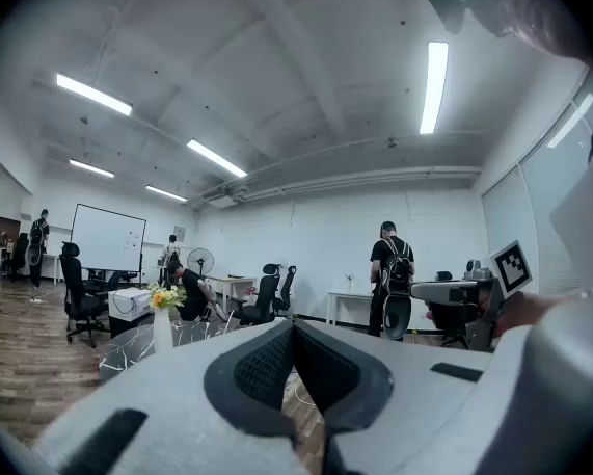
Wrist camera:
depth to the spot at pixel x=350, y=149: 3.1 meters
nearest pick (the spot at pixel x=151, y=266, the spot at pixel x=335, y=173): the spot at pixel x=335, y=173
range the spot at pixel x=335, y=173 to the spot at pixel x=350, y=149: 0.6 meters
camera-to-spot at pixel x=400, y=225 distance: 2.7 meters
Euclidean the spot at pixel x=264, y=181–the spot at pixel x=400, y=225: 3.5 meters
the spot at pixel x=285, y=173 camera depth: 3.9 meters
